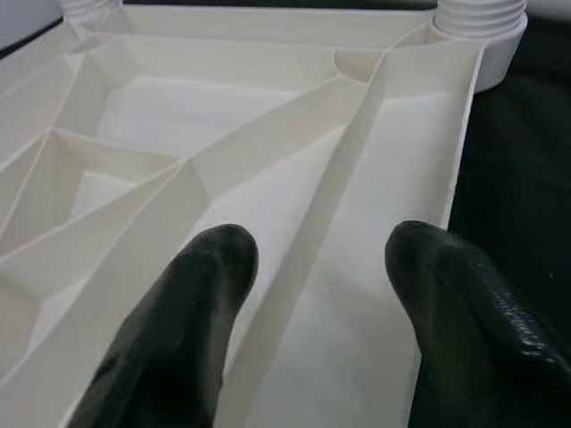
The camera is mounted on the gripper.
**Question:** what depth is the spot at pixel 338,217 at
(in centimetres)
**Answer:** 18.3

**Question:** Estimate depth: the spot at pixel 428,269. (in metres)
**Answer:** 0.076

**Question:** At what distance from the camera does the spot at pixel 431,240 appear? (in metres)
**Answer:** 0.081

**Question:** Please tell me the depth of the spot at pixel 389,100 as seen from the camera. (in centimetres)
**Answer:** 23.2

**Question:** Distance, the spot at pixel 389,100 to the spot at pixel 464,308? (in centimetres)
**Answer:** 19.2

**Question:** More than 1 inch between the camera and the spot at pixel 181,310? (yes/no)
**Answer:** yes

